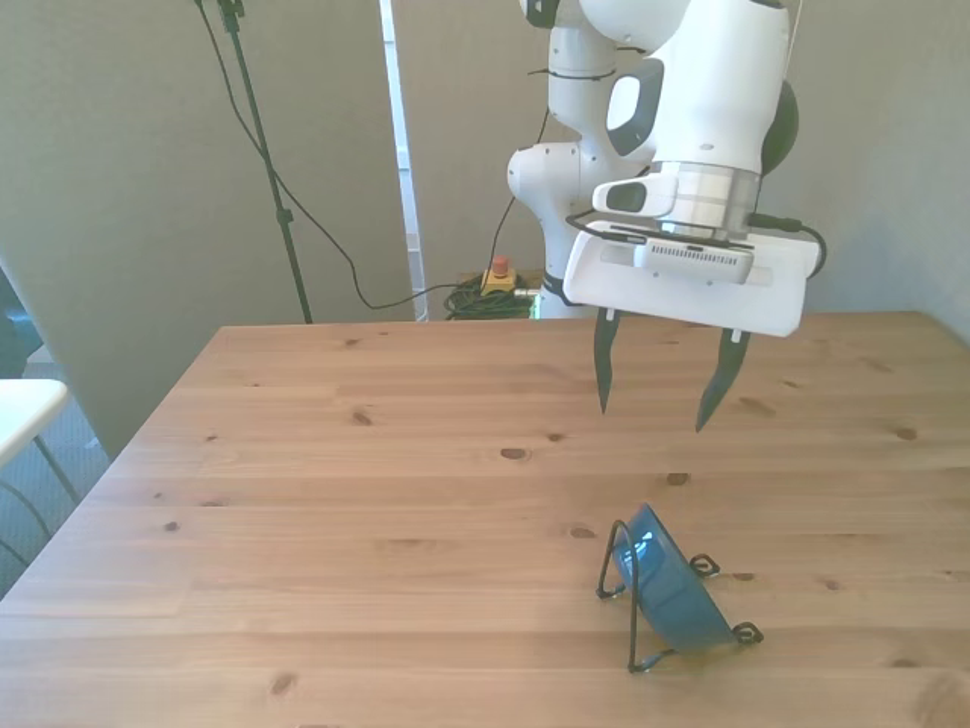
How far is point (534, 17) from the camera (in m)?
0.830
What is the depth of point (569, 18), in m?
0.828
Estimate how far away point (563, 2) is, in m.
0.801
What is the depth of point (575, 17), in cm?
82.3
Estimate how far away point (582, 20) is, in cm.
83.0
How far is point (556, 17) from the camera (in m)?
0.825
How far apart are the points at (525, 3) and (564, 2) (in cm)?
5.8
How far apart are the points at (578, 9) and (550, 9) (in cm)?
3.7
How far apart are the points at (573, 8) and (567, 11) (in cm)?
0.9
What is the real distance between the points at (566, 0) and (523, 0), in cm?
6.3
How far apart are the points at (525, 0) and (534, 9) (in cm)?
2.0
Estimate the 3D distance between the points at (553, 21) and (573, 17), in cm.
3.0
